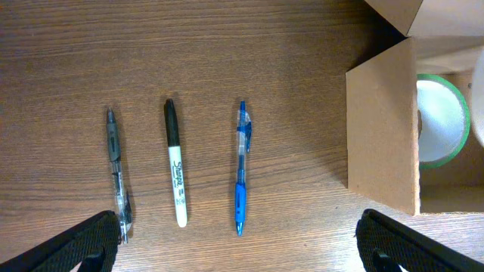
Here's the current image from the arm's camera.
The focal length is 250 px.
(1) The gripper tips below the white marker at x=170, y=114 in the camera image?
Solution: yes
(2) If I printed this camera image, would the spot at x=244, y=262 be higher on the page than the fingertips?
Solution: no
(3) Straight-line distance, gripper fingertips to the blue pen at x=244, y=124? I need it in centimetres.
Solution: roughly 17.6 cm
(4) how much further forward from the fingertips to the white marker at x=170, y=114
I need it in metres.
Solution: roughly 0.173 m
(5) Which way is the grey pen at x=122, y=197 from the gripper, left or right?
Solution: left
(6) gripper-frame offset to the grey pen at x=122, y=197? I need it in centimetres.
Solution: left by 12.7 cm, then down by 10.0 cm, then forward by 13.3 cm
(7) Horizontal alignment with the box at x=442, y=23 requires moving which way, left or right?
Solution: right
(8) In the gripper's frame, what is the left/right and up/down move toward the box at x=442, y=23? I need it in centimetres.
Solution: right by 14.9 cm, then up by 6.9 cm
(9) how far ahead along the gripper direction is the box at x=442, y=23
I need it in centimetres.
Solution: roughly 12.9 cm
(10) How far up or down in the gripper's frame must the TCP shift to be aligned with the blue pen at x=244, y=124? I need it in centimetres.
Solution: down by 3.2 cm
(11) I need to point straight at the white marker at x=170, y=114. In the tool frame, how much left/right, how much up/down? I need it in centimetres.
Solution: left by 7.6 cm, then down by 2.1 cm
